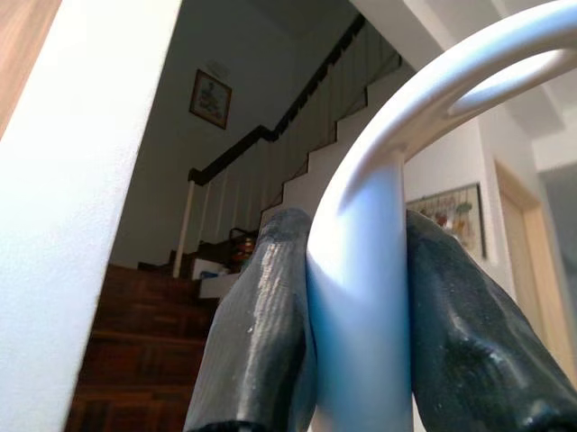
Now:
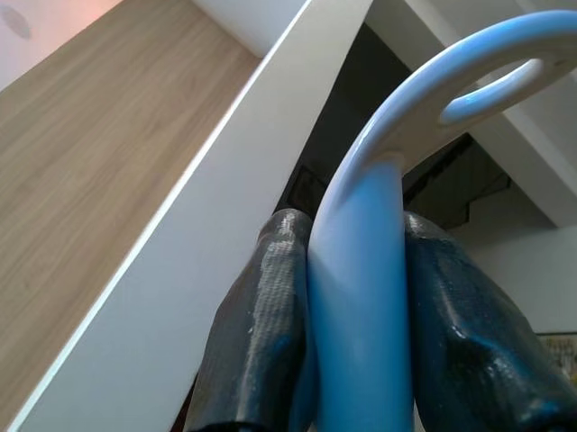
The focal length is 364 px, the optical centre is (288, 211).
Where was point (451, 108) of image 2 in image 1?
on the gripper
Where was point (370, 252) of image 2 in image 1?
moved
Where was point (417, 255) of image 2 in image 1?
on the gripper
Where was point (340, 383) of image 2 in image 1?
moved
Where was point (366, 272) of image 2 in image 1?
moved
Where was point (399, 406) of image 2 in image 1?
on the gripper
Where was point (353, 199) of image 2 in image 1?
moved
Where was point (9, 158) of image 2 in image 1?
out of view
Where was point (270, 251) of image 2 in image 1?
on the gripper
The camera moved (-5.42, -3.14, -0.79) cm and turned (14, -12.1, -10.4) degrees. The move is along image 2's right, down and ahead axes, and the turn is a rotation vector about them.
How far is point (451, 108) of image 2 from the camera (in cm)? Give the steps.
In image 1: it moves with the camera, so can't triangulate
Depth by eye ~ 7.7 cm
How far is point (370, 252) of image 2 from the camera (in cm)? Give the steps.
In image 1: it moved, so can't triangulate
Depth by eye ~ 7.0 cm
